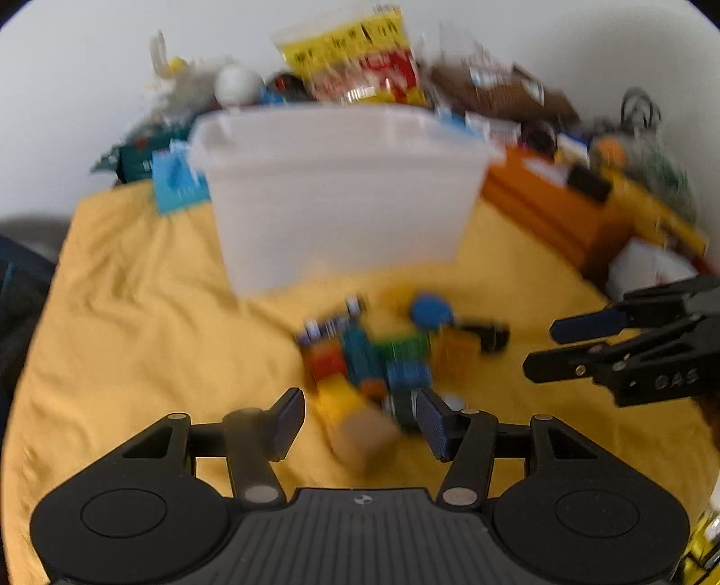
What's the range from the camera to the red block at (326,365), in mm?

~231mm

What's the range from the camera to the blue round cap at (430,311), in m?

~0.294m

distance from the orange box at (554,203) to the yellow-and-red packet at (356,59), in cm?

~44.8cm

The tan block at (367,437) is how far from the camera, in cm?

~19.0cm

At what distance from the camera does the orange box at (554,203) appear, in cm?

~38.5cm

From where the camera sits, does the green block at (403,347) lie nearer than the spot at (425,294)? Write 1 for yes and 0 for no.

1

